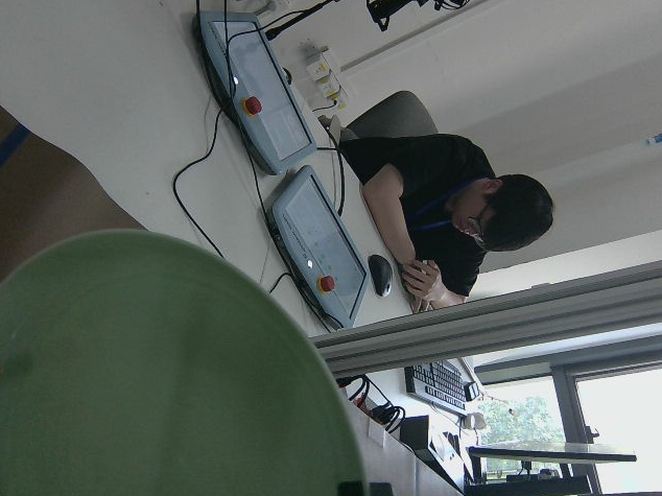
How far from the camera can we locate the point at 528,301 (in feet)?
1.582

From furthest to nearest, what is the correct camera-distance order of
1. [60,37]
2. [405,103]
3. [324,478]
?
[405,103] > [60,37] > [324,478]

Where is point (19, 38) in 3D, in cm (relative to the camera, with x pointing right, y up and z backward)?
(-34.1, 23.0, -53.0)

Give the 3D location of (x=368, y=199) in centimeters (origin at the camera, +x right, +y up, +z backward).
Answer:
(10.2, 13.2, -133.3)

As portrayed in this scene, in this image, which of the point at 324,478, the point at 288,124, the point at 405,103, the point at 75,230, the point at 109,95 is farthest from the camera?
the point at 405,103

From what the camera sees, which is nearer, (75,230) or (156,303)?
(156,303)

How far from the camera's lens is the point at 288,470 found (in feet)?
0.585

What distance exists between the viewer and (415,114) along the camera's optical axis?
1.703 meters

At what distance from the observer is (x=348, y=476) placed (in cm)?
16.8

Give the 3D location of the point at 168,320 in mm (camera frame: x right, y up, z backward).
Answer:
(-65, -29, -193)

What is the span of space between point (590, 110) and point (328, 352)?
234.0cm

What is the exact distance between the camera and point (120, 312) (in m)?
0.192

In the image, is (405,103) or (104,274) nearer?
(104,274)

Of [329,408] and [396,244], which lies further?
[396,244]

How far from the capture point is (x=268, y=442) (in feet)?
0.601

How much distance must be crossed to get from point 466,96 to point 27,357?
2.561m

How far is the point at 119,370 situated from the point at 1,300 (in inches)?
1.96

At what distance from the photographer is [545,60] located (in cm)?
229.9

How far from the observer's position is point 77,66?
1.935ft

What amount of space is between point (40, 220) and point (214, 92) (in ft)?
1.669

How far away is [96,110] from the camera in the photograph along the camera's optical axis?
1.958 feet

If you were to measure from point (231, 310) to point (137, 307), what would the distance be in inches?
1.48

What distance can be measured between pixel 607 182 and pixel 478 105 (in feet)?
2.368
